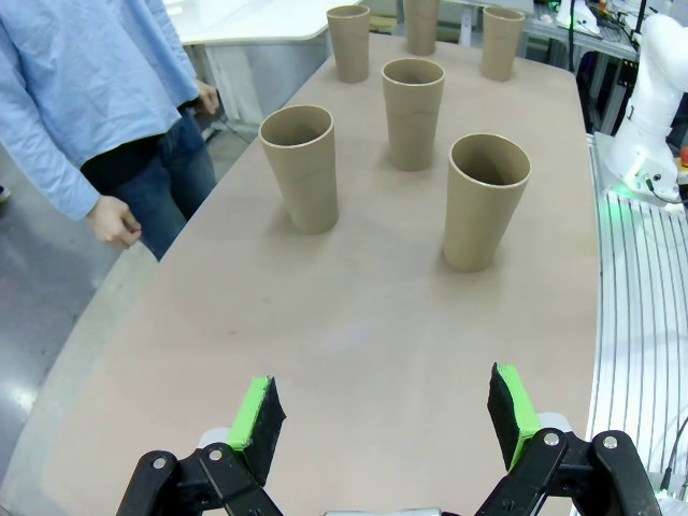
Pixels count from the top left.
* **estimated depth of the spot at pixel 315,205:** 49 cm
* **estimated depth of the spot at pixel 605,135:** 84 cm
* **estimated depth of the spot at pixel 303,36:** 102 cm
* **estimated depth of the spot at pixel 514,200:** 37 cm
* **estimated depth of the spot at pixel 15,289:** 172 cm
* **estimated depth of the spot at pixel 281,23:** 111 cm
